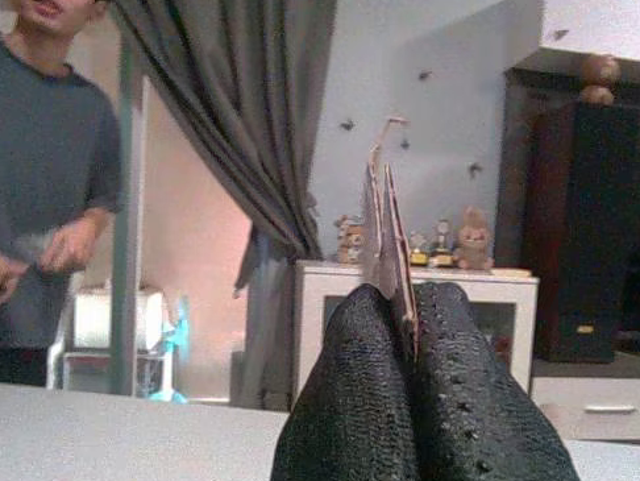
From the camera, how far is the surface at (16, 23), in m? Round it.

1.01m

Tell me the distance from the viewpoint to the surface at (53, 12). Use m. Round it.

0.99m

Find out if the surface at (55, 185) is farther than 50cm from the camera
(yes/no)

yes

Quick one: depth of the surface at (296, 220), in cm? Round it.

167cm

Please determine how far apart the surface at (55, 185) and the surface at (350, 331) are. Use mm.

1110mm

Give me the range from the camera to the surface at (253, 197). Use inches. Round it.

64in

